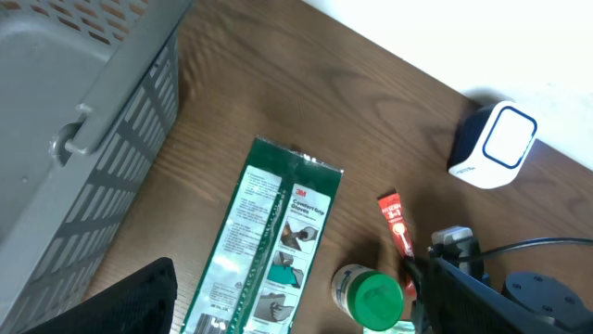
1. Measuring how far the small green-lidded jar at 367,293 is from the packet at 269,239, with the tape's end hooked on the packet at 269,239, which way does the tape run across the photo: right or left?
right
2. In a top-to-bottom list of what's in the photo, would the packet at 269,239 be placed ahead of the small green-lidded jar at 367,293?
yes
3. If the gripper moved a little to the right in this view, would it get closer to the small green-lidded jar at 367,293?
yes
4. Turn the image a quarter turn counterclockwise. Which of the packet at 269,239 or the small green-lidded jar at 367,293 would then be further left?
the packet
